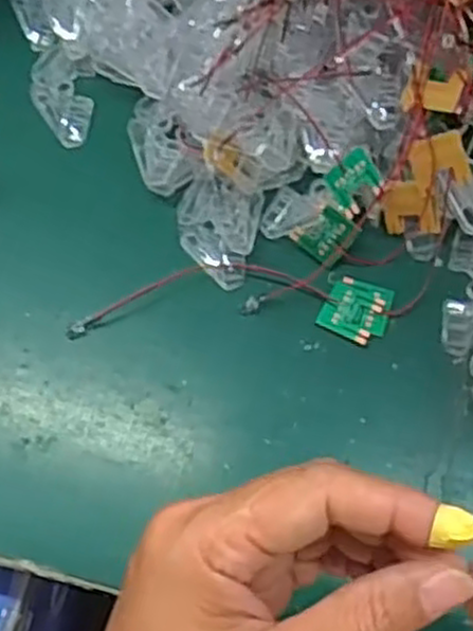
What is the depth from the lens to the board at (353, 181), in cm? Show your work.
Edge pixels: (335, 201), (374, 161)
Real span parallel to the image plane ≈ 2.6 cm
Apparent span = √((374 − 335)² + (201 − 161)²) = 56 px
Focal length ≈ 810 px
Depth = focal length × real span ÷ apparent span = 810 × 2.6 ÷ 56 = 37.6 cm
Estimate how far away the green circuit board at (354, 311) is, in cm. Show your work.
Edge pixels: (323, 302), (387, 326)
Real span parallel to the image plane ≈ 3.2 cm
Apparent span = √((387 − 323)² + (326 − 302)²) = 68 px
Depth = focal length × real span ÷ apparent span = 810 × 3.2 ÷ 68 = 38.1 cm
